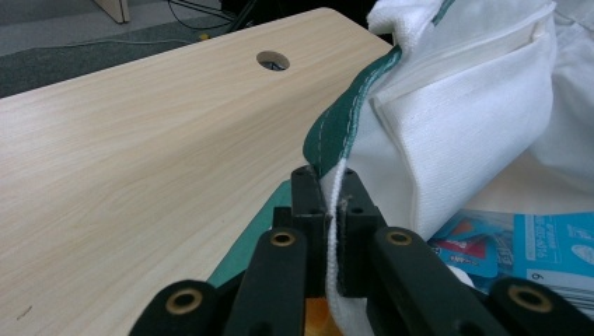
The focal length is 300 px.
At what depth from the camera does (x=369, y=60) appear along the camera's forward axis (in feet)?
1.698

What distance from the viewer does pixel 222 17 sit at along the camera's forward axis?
1674 mm

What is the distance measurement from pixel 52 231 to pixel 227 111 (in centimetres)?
19.8

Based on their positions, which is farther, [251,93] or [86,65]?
[86,65]

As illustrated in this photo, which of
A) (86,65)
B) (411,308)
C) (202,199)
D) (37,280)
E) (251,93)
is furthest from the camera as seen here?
(86,65)

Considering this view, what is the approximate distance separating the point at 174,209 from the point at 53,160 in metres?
0.112

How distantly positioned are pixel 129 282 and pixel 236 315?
20.5 cm

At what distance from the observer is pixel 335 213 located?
0.087 metres

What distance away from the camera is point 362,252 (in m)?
0.079

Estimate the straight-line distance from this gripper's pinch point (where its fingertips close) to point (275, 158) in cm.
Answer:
21.2

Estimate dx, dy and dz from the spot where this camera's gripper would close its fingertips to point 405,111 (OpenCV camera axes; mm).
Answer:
(50, -38, 55)

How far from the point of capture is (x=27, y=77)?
1119mm

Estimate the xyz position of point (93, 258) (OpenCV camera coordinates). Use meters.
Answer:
(-0.147, 0.066, 0.219)

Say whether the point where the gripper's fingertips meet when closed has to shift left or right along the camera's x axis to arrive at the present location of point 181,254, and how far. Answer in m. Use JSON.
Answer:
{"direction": "left", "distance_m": 0.100}

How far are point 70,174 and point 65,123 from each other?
6.2 centimetres

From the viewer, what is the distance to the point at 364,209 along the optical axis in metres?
0.081

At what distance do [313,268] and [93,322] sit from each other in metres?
0.194

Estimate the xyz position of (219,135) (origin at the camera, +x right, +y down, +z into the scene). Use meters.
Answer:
(-0.081, -0.034, 0.323)

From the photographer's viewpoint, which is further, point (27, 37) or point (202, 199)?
point (27, 37)

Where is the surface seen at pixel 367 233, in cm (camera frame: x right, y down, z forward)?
(1.9, 1.7, 7.9)

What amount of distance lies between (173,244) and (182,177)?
66 millimetres

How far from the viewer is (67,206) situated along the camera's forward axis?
0.237 metres

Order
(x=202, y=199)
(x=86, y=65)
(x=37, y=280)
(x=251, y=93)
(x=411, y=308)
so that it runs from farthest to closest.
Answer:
1. (x=86, y=65)
2. (x=251, y=93)
3. (x=202, y=199)
4. (x=37, y=280)
5. (x=411, y=308)

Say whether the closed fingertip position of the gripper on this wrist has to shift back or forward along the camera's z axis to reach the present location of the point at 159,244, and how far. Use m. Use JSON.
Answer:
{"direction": "forward", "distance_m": 0.124}

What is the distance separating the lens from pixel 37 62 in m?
1.179

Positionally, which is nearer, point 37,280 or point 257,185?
point 37,280

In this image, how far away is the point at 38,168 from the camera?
0.249 m
